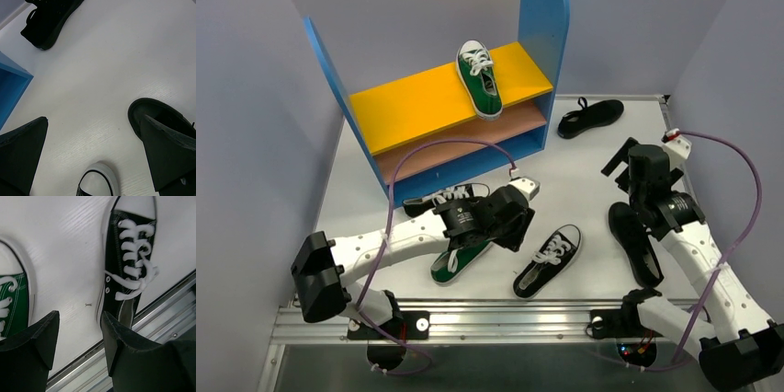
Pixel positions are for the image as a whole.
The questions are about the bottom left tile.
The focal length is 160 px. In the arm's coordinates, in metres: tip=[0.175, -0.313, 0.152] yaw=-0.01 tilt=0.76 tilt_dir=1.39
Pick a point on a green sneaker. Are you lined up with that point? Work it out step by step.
Green sneaker: at (15, 306)
Where the gripper would land if lowered straight down: (70, 294)
Error right in the image ≈ -0.084 m
Error up in the image ≈ -0.010 m
Image right, in the arm's axes = (cos(yaw), sin(yaw)) = (cos(-0.01), sin(-0.01)) = (1.000, -0.010)
Image up, in the arm's axes = (-sin(yaw), cos(yaw)) = (0.010, 1.000)
Move = error right * image right + error up * image up = -0.084 * (1.000, -0.010) + (-0.010) * (0.010, 1.000) = (-0.084, -0.009) m
New position = tip + move = (0.175, -0.313) + (-0.084, -0.009) = (0.091, -0.322) m
Distance to move = sqrt((-0.084)^2 + (-0.009)^2) = 0.084 m
Lined up (within 0.02 m)? 0.084 >= 0.02, so no
